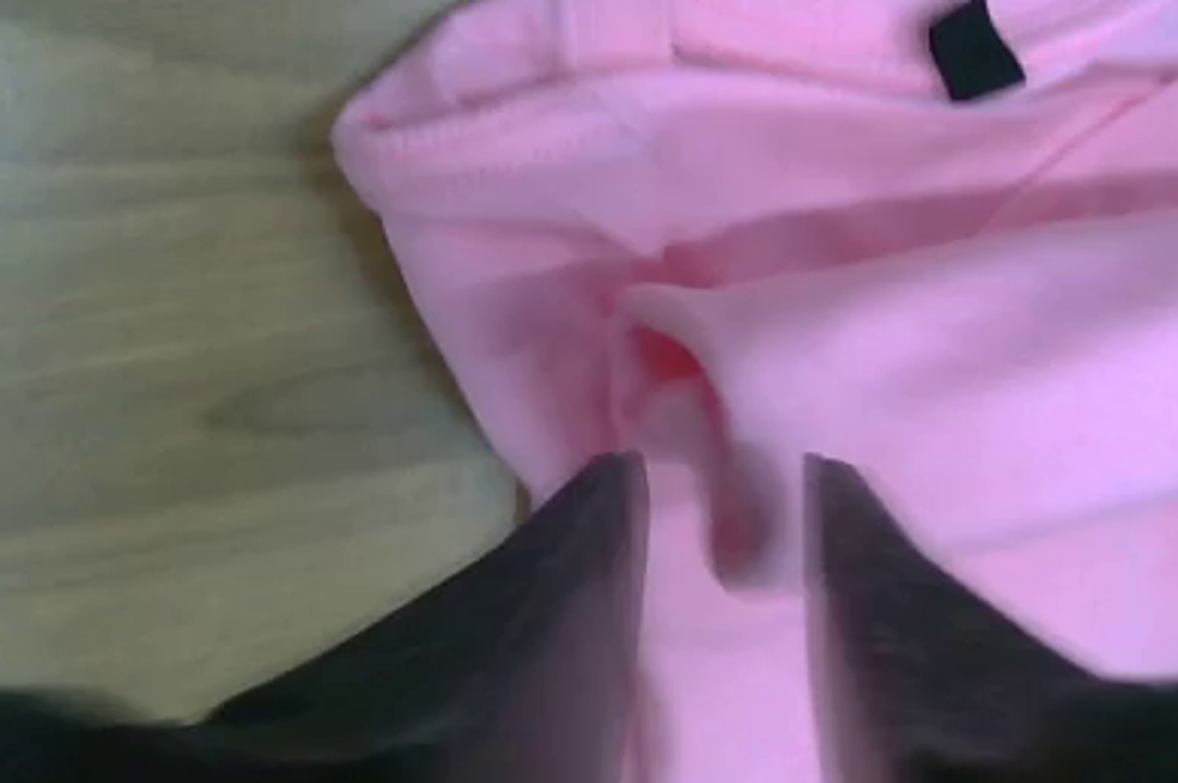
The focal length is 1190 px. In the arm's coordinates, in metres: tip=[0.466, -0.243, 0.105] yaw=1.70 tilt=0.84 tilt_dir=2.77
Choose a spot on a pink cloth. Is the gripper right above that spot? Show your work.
Pink cloth: pixel (1133, 314)
Where the gripper would land: (550, 379)
Gap right in the image ~ 0.092 m
Gap up in the image ~ 0.010 m
Image right, in the arm's axes = (cos(yaw), sin(yaw)) = (cos(1.70), sin(1.70)) = (-0.129, 0.992)
Image up, in the arm's axes = (-sin(yaw), cos(yaw)) = (-0.992, -0.129)
Move = gap right * image right + gap up * image up = 0.092 * (-0.129, 0.992) + 0.010 * (-0.992, -0.129) = (-0.022, 0.090) m
Target = tip + move = (0.466, -0.243) + (-0.022, 0.090) = (0.444, -0.153) m
Length of the move = sqrt((-0.022)**2 + 0.090**2) = 0.093 m
Lined up (within 0.02 m)? 0.093 >= 0.02, so no
